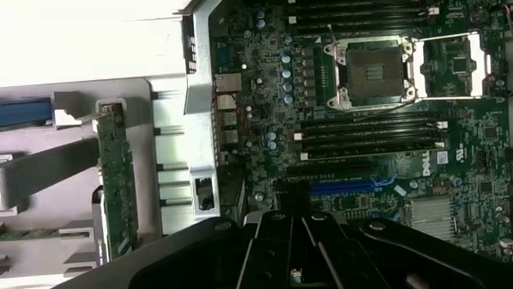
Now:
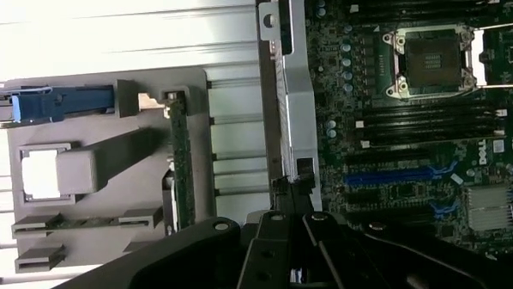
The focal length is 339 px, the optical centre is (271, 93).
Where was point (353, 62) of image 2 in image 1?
[294, 73]
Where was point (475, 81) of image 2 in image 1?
[417, 92]
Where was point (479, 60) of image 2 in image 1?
[421, 72]
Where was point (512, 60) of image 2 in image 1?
[456, 71]
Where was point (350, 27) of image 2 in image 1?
[290, 38]
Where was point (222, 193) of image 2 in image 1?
[168, 203]
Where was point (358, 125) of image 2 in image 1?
[296, 137]
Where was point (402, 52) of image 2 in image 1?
[344, 63]
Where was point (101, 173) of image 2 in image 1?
[14, 190]
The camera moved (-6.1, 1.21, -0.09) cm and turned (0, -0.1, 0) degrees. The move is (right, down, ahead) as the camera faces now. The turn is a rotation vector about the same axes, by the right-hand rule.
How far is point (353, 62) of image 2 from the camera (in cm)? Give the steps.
Same point in image 1: (294, 73)
Lens distortion: small
Without the rotation = (294, 73) rotated by (0, 0.1, 0) degrees = (295, 73)
Disparity in x = 295 - 353 = -58 px
Pixels from centre = 295 - 271 = 24 px
Depth = (focal length * move right - pixels from centre * move ahead) / disparity = (339 * (-6.1) - 24 * (-0.09)) / (-58) = (-2067.9 - (-2.16)) / (-58) = -2065.74 / (-58) = 35.6 cm
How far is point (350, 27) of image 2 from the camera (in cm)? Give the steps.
Same point in image 1: (290, 38)
Lens distortion: small
Without the rotation = (290, 38) rotated by (0, 0.1, 0) degrees = (291, 38)
Disparity in x = 291 - 350 = -59 px
Pixels from centre = 291 - 271 = 20 px
Depth = (focal length * move right - pixels from centre * move ahead) / disparity = (339 * (-6.1) - 20 * (-0.09)) / (-59) = (-2067.9 - (-1.8)) / (-59) = -2066.1 / (-59) = 35.0 cm
